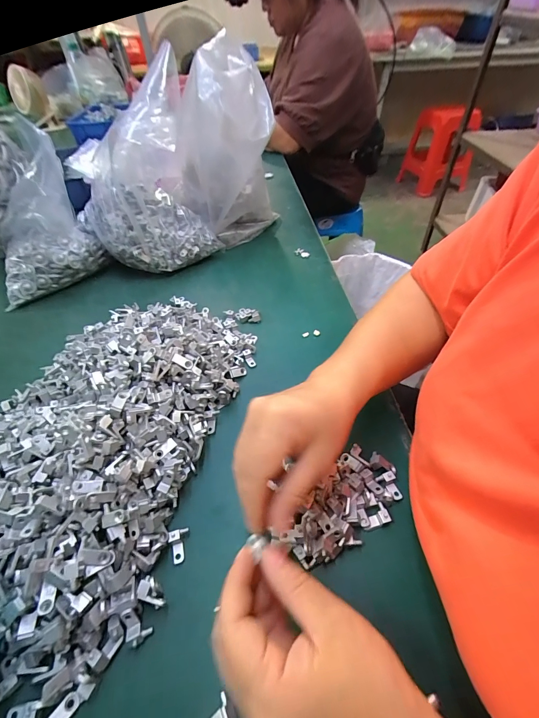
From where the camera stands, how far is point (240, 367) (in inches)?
15.73

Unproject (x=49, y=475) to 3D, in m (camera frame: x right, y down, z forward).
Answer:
(-0.200, 0.106, 0.294)

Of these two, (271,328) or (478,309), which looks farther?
(271,328)

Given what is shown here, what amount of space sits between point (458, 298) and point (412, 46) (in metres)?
1.889

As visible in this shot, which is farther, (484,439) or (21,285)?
(21,285)

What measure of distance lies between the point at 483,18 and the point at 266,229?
2044 millimetres

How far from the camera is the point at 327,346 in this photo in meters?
0.421

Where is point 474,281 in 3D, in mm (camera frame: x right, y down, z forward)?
(156, -59, 245)

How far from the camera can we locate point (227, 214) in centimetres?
55.7

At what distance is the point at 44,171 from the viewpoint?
501mm

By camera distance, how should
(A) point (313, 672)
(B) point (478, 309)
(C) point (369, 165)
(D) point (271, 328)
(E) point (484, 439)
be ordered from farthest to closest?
(C) point (369, 165)
(D) point (271, 328)
(B) point (478, 309)
(E) point (484, 439)
(A) point (313, 672)

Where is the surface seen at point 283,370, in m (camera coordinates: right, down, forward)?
(0.018, 0.014, 0.405)

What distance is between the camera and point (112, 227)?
1.757 feet

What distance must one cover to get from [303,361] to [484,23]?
2305mm

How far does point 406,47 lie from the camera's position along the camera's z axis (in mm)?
1454

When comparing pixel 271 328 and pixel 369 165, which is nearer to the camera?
pixel 271 328

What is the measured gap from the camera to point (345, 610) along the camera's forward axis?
6.83 inches

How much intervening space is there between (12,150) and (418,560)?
0.778 metres

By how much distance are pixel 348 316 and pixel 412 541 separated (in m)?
0.277

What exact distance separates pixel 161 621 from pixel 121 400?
0.588 ft

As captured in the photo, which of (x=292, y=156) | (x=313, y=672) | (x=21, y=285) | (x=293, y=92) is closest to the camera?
(x=313, y=672)

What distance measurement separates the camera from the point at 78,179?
670 millimetres

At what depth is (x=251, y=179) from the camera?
0.542 meters
